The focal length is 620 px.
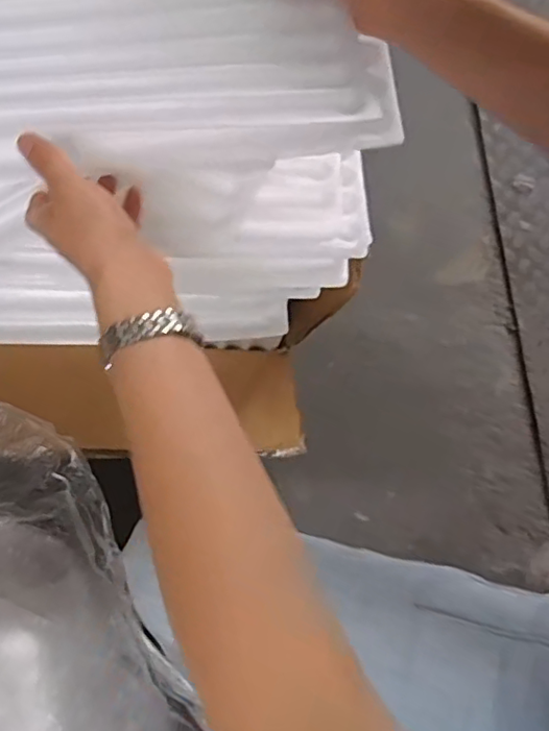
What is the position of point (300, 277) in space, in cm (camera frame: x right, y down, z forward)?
(1.7, -7.3, 51.3)

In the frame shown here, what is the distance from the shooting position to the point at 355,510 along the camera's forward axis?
1.007m

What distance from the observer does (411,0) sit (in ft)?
1.267

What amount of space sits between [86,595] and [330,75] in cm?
39.5

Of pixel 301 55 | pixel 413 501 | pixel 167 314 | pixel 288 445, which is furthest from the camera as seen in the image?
pixel 413 501

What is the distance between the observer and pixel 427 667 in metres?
0.425

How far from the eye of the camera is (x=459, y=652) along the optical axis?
0.430m

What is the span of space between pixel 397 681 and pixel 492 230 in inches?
36.84

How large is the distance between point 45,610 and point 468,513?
79.8 centimetres

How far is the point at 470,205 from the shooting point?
3.869ft

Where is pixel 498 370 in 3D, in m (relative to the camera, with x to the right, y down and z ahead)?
(0.361, 0.004, 1.111)

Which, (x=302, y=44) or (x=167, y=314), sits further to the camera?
(x=302, y=44)

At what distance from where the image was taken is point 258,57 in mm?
403

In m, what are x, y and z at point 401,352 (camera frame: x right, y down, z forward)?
(0.201, -0.025, 1.082)

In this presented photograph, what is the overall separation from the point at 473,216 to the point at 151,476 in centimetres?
105.6

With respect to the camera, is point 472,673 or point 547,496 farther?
point 547,496

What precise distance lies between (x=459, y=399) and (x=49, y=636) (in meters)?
0.840

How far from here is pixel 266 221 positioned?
475mm

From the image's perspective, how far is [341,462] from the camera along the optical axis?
1023mm

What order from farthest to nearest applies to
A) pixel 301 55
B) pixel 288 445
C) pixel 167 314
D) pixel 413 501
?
1. pixel 413 501
2. pixel 288 445
3. pixel 301 55
4. pixel 167 314

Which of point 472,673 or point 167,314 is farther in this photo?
point 472,673

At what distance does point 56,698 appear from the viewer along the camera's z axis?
1.166 feet

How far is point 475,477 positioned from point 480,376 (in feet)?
0.545
